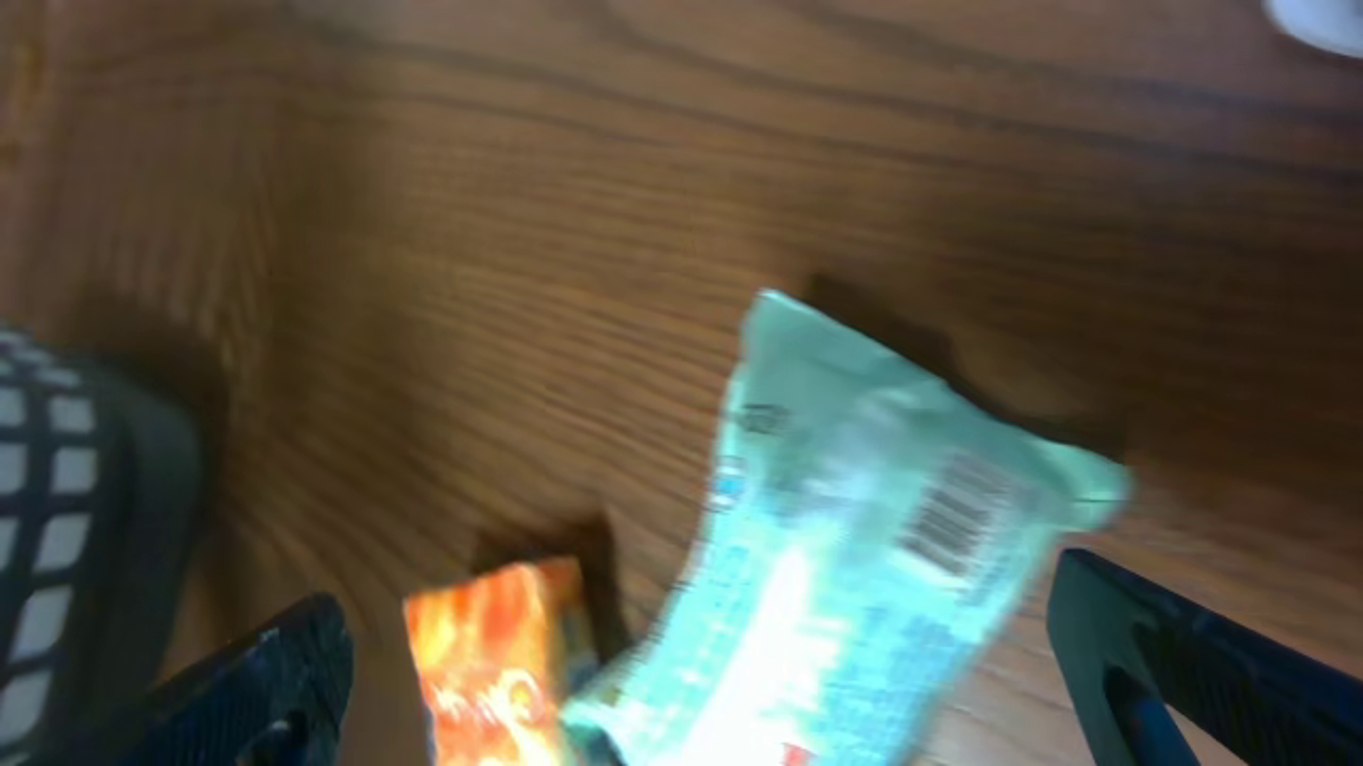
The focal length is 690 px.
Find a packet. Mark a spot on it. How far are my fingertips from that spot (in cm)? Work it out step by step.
Where the fingertips would meet: pixel (673, 633), depth ≈ 9.5 cm
Packet: pixel (499, 628), depth ≈ 18.3 cm
Ahead = object depth - fingertip depth = 18.3 - 9.5 = 8.8 cm
Right of the fingertips ≈ -4.7 cm
Down from the fingertips ≈ 3.1 cm
Straight-line distance = sqrt(ahead^2 + right^2 + down^2) = sqrt(8.8^2 + (-4.7)^2 + 3.1^2) = 10.4 cm
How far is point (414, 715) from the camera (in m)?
0.235
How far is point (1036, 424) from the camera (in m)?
0.151
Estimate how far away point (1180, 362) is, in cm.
13.9
